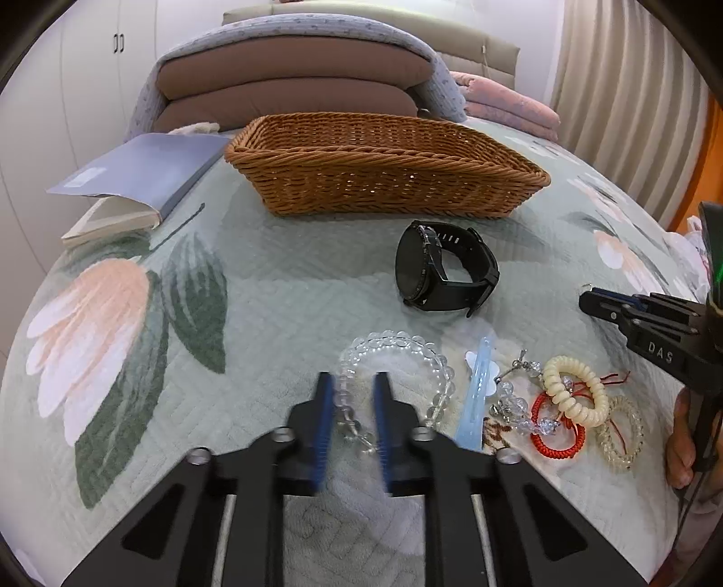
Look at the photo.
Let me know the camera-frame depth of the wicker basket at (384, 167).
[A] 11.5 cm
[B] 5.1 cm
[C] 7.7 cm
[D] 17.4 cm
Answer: D
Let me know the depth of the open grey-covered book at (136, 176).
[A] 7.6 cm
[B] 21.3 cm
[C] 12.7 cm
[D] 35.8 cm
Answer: B
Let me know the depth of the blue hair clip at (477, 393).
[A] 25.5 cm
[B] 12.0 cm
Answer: B
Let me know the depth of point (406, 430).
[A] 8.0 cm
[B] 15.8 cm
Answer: A
